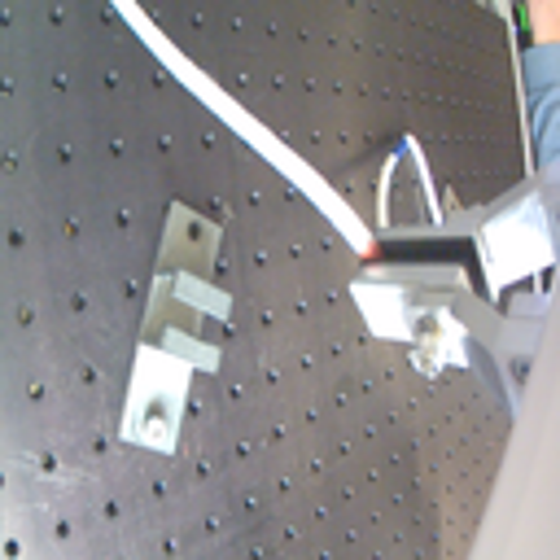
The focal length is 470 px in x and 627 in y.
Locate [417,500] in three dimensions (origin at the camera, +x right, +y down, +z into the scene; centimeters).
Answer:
(11.0, 12.8, 33.9)

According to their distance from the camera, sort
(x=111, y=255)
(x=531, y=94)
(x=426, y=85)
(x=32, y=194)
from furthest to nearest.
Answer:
1. (x=531, y=94)
2. (x=426, y=85)
3. (x=111, y=255)
4. (x=32, y=194)

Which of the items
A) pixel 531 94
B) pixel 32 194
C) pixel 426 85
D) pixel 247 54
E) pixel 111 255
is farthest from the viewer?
pixel 531 94

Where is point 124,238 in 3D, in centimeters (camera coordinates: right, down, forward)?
(-6.9, -1.5, 20.4)

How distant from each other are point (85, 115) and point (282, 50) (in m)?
0.121

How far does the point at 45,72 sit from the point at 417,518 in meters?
0.340

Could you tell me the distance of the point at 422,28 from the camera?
351 mm

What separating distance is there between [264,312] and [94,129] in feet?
0.375

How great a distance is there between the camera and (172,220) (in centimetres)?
21.5

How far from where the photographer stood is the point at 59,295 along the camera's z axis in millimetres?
185

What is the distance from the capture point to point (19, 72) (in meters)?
0.174

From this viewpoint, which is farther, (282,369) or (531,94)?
(531,94)

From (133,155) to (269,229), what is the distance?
8.1 centimetres

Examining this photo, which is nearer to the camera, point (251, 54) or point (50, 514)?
point (50, 514)

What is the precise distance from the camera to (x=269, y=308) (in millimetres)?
253

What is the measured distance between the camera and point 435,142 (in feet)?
1.168

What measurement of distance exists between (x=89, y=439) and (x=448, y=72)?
0.351m

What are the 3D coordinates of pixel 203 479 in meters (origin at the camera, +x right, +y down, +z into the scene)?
(-0.038, 0.075, 0.227)

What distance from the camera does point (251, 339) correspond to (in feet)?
0.807

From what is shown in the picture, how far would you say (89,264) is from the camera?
194 millimetres

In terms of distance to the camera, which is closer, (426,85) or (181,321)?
(181,321)

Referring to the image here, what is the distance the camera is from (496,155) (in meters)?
0.425

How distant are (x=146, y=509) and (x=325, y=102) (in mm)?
204
